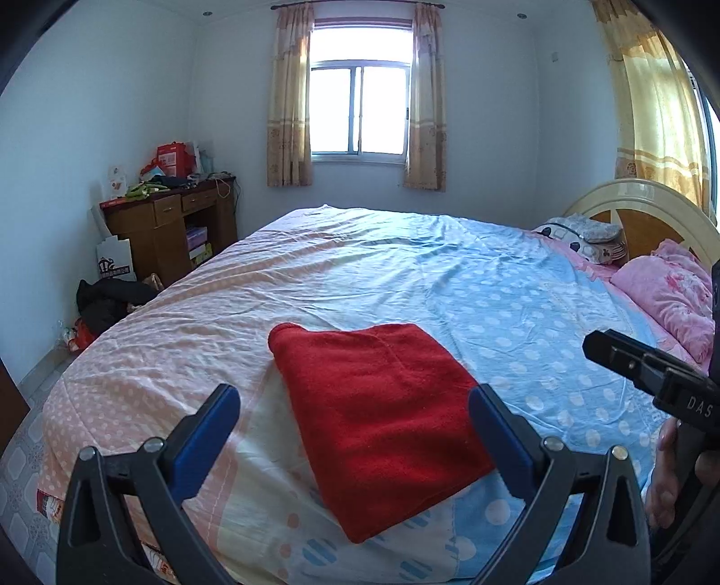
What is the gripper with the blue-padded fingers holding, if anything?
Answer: It isn't holding anything, as its jaws are open with nothing gripped between them.
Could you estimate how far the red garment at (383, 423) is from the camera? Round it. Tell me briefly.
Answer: About 0.23 m.
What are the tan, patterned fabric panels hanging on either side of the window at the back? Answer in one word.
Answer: Curtains
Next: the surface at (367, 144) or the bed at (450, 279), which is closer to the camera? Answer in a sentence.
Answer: The bed at (450, 279) is in front.
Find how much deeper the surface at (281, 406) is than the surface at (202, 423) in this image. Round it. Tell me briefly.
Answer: Approximately 0.21 m.
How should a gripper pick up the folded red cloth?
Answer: Pinch a folded edge through all its layers and lift slowly so that it stays folded.
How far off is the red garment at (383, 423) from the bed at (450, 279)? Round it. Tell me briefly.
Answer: ~0.50 m
